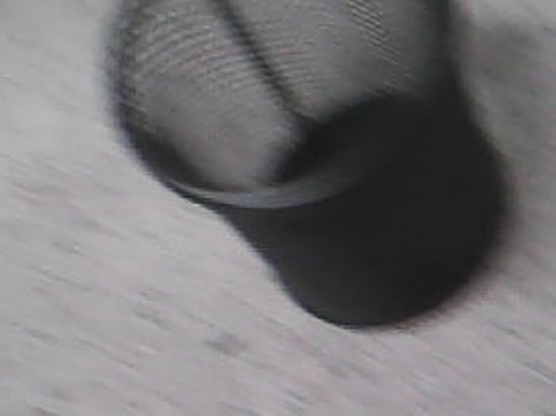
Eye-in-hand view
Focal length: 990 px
Depth to point (57,386), please. Tell me briefly. -> About 328 millimeters from the camera.
Depth to point (124,33), please. Tell me briefly. -> About 253 millimeters from the camera.
Depth to point (379,348), please. Tell me briefly. -> About 295 millimeters from the camera.
Depth to point (298,305), please. Tell me briefly. -> About 310 millimeters from the camera.
Depth to point (356,128), please. Tell me briefly. -> About 327 millimeters from the camera.
Depth to point (219,309), please. Tell me briefly. -> About 319 millimeters from the camera.
What is the depth value of point (514,273)? Tell me briefly. -> Somewhere near 292 millimeters.
what's the real distance point (219,309) to point (124,33)
Tell me briefly. -> About 103 millimeters apart.
